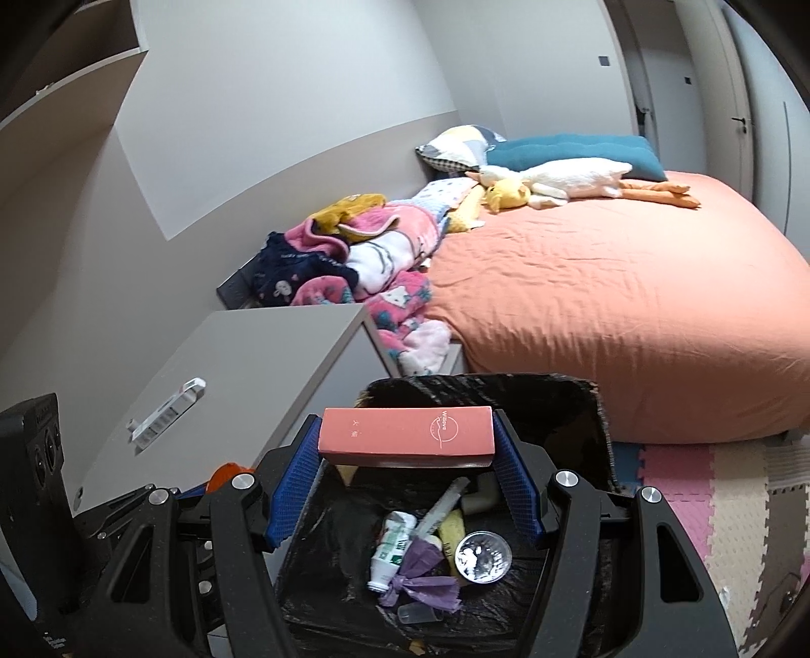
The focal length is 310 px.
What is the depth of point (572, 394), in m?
0.315
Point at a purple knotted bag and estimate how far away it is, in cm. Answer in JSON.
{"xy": [434, 593], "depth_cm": 32.2}
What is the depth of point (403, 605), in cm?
33.2
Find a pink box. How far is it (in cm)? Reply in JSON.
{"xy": [406, 432], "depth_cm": 10.7}
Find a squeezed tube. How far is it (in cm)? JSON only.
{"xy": [391, 548], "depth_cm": 38.9}
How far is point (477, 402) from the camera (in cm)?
38.6
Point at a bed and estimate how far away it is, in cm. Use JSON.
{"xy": [632, 303], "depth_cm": 62.9}
